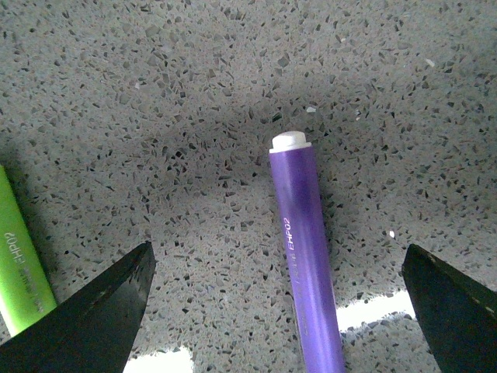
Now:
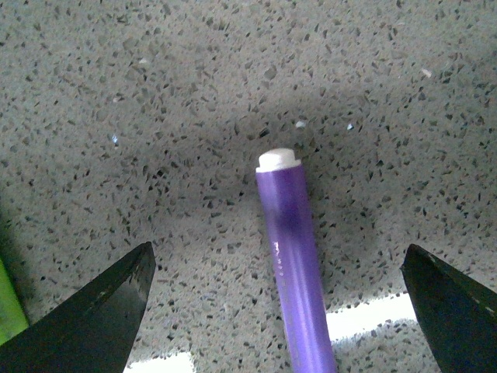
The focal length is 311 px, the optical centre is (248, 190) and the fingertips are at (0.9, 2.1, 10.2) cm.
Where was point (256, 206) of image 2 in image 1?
[268, 186]
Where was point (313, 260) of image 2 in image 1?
[321, 238]
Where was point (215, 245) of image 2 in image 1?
[229, 223]
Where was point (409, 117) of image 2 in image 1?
[413, 104]
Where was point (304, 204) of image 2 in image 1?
[314, 184]
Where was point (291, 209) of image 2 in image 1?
[302, 188]
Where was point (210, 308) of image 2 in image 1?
[223, 283]
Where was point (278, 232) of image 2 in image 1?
[289, 211]
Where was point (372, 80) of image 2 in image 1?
[379, 69]
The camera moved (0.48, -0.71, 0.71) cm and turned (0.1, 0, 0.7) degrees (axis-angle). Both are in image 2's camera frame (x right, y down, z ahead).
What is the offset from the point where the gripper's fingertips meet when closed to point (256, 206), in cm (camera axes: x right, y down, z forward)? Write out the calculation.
In image 1: (268, 186)
Lens distortion: small
Without the rotation = (268, 186) rotated by (-0.1, 0, -0.7) degrees = (268, 186)
Disparity in y = 186 - 206 = -20 px
Pixels from centre = 186 - 190 = -4 px
Depth = (focal length · move down - pixels from centre · move ahead) / disparity = (311 · (-0.71) - (-4) · 0.71) / (-20) = (-220.81 - (-2.84)) / (-20) = -217.97 / (-20) = 10.9 cm
Right of the camera = (x - centre x) · depth / focal length = (256 - 248) · 10.9 / 311 = 0.3 cm
Down from the camera = (y - centre y) · depth / focal length = (206 - 190) · 10.9 / 311 = 0.6 cm
Offset = (right, down, depth) - fingertips = (0.3, 0.6, 10.9) - (0.9, 2.1, 10.2) = (-0.6, -1.5, 0.7) cm
Between the fingers? maybe
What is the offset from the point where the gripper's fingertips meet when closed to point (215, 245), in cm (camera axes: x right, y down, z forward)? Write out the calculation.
In image 1: (229, 223)
Lens distortion: small
Without the rotation = (229, 223) rotated by (-0.1, 0, -0.7) degrees = (229, 224)
Disparity in y = 224 - 245 = -21 px
Pixels from centre = 224 - 190 = 34 px
Depth = (focal length · move down - pixels from centre · move ahead) / disparity = (311 · (-0.71) - 34 · 0.71) / (-21) = (-220.81 - 24.14) / (-21) = -244.95 / (-21) = 11.7 cm
Right of the camera = (x - centre x) · depth / focal length = (215 - 248) · 11.7 / 311 = -1.2 cm
Down from the camera = (y - centre y) · depth / focal length = (245 - 190) · 11.7 / 311 = 2.1 cm
Offset = (right, down, depth) - fingertips = (-1.2, 2.1, 11.7) - (0.9, 2.1, 10.2) = (-2.1, 0.0, 1.5) cm
Between the fingers? maybe
